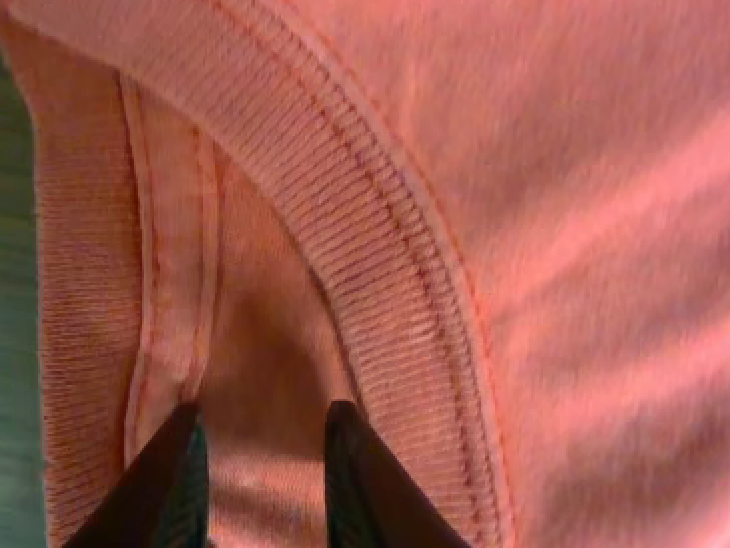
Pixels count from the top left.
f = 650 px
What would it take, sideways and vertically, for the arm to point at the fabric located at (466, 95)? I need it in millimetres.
Adjust 31 mm to the right and 44 mm up.
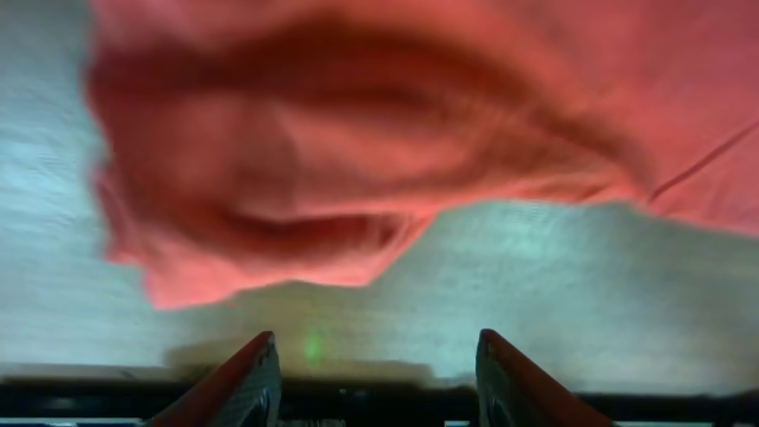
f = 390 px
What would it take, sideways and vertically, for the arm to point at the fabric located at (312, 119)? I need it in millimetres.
Adjust 22 mm to the left and 44 mm up.
